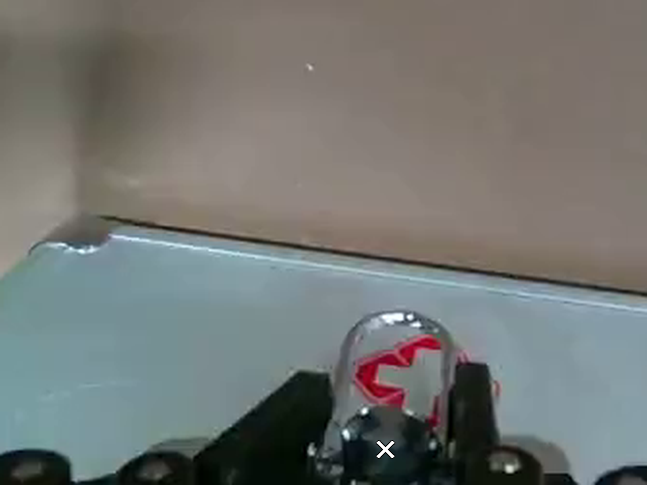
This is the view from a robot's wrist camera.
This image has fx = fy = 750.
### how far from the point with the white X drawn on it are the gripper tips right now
24 mm from the fingertips.

